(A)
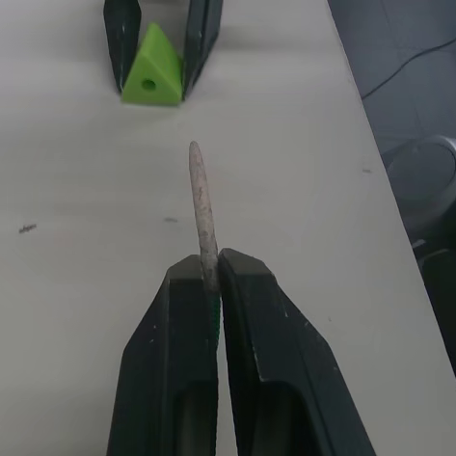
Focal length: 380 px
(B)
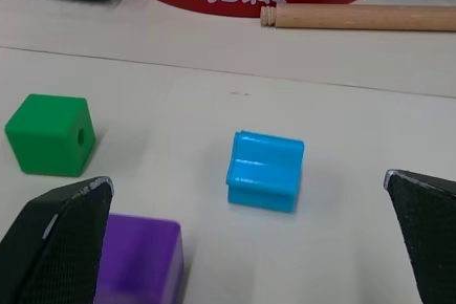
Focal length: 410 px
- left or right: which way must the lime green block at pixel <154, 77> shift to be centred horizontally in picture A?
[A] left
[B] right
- [B] right
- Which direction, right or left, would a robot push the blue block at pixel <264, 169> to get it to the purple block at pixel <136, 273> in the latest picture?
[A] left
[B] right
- [A] left
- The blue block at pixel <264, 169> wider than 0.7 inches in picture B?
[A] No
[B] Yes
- [B] Yes
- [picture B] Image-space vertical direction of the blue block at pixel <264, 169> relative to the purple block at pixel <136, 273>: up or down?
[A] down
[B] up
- [B] up
